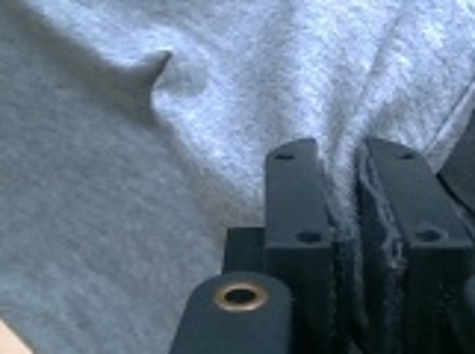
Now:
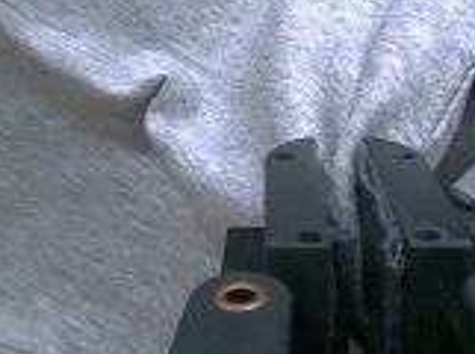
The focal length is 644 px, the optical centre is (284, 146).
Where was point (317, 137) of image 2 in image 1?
moved
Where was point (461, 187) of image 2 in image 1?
out of view
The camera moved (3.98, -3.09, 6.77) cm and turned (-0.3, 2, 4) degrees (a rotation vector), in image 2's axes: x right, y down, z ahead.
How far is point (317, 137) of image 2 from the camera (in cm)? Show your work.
In image 1: it moved, so can't triangulate
Depth ≈ 11.5 cm
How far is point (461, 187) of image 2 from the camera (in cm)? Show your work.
In image 1: out of view, so can't triangulate
Depth ≈ 147.3 cm
